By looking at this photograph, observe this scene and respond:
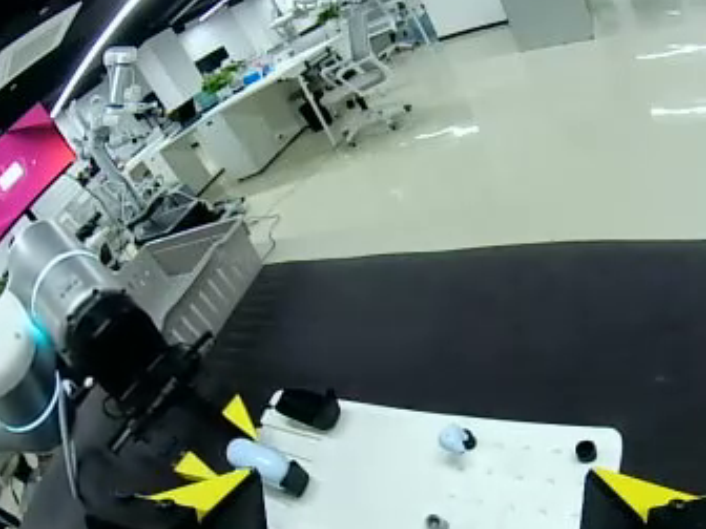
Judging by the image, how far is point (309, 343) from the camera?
43.8cm

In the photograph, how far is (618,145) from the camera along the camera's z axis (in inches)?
67.23

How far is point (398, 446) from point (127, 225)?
290.7cm

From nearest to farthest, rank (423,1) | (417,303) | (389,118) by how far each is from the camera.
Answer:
(417,303) → (389,118) → (423,1)

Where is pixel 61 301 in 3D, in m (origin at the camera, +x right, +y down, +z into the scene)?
(-0.244, 0.021, 0.312)

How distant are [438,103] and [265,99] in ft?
5.466

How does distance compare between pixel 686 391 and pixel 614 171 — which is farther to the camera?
pixel 614 171

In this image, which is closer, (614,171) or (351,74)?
(614,171)

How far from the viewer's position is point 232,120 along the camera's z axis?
3.731 m

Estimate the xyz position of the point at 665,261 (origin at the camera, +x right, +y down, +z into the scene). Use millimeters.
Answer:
(244, -10, 291)

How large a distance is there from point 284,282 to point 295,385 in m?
0.180

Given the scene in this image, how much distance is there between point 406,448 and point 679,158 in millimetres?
1810

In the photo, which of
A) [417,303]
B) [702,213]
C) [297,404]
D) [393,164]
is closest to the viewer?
[297,404]

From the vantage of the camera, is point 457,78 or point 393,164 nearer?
point 393,164

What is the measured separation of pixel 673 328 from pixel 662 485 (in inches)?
4.63

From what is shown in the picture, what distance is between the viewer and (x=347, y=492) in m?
0.283

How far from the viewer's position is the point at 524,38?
3.369 meters

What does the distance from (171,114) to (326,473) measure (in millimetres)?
4278

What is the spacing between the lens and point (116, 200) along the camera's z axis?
9.074 ft

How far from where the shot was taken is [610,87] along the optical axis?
7.170ft

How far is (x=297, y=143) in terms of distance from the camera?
4173mm

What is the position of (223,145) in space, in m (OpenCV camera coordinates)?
(-1.225, -1.114, 3.944)

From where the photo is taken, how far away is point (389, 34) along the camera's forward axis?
451.7 centimetres
